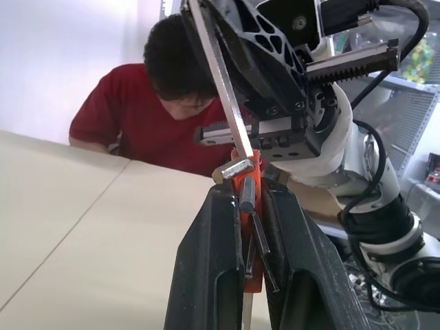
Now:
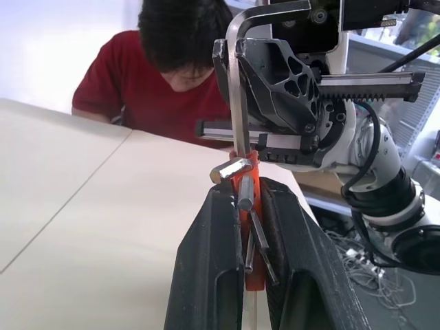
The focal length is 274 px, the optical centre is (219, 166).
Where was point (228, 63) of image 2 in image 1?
moved
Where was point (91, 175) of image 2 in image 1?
[91, 206]
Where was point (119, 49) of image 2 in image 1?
[119, 82]
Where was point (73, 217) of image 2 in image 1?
[72, 250]
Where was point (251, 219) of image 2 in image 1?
on the gripper
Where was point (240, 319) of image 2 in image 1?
on the gripper
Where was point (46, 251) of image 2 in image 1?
[45, 286]
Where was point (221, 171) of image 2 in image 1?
moved
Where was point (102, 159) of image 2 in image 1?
[101, 189]
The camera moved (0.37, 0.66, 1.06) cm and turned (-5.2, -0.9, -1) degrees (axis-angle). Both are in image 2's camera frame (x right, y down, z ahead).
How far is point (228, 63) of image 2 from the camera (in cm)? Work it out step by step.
Same point in image 1: it moved, so can't triangulate
Depth by eye: about 8.9 cm
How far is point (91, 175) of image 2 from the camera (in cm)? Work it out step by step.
Same point in image 1: (91, 206)
Lens distortion: small
With the camera's turn undone = (91, 206) rotated by (5.2, 0.9, 1) degrees = (97, 179)
Parallax in x = 97 - 91 = 6 px, too small to triangulate
Depth by eye: about 43.9 cm
